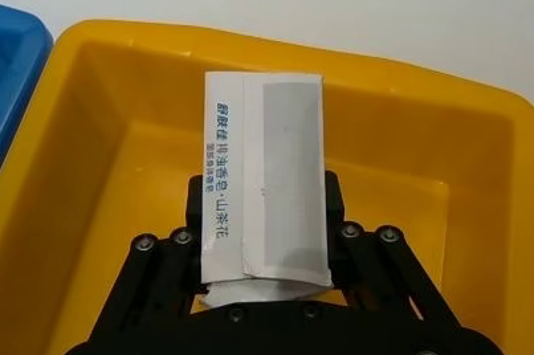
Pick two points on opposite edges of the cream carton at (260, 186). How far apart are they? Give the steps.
Actual span ~ 3.5 cm
Edges: (201, 189), (324, 184)
Apparent span = sqrt((324 - 201)**2 + (189 - 184)**2) = 123 px
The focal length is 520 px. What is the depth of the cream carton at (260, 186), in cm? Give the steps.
Distance = focal length * actual span / apparent span = 520 * 3.5 / 123 = 14.8 cm
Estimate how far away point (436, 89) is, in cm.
18.7
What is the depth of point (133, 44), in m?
0.200
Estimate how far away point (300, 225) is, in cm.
14.7
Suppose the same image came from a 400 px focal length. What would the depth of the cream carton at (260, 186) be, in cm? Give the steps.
Distance = focal length * actual span / apparent span = 400 * 3.5 / 123 = 11.4 cm
